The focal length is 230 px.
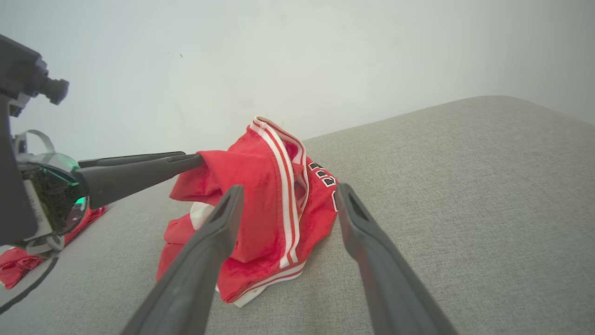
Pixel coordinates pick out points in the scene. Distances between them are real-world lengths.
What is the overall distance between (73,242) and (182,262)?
21.10 inches

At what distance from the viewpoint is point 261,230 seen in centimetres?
19.4

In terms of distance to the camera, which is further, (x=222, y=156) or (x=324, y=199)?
(x=324, y=199)

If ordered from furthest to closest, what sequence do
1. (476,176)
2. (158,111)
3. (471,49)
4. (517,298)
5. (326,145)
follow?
(158,111) → (471,49) → (326,145) → (476,176) → (517,298)

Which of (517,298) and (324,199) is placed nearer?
(517,298)

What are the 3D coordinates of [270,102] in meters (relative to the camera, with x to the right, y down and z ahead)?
(-0.076, -0.228, 0.631)

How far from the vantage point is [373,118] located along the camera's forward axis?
636 mm

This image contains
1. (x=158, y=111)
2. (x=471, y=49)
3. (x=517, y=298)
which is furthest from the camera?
(x=158, y=111)

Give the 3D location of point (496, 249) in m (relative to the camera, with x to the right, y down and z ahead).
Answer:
(0.171, 0.057, 0.191)

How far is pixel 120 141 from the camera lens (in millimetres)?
726

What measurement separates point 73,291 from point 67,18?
68.0 centimetres

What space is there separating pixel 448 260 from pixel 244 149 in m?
0.216

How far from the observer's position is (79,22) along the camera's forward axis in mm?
546

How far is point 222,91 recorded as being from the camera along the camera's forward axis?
24.49 inches

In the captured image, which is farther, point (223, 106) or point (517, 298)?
point (223, 106)

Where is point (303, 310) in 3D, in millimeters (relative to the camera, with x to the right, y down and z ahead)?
(4, 113, 203)

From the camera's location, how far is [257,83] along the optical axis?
0.606 m

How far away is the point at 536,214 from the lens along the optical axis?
202mm

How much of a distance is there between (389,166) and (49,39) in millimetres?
919

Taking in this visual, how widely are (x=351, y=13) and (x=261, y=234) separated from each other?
555 millimetres

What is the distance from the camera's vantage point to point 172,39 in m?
0.560

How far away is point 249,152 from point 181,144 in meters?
0.604

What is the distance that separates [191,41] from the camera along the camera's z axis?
0.561m
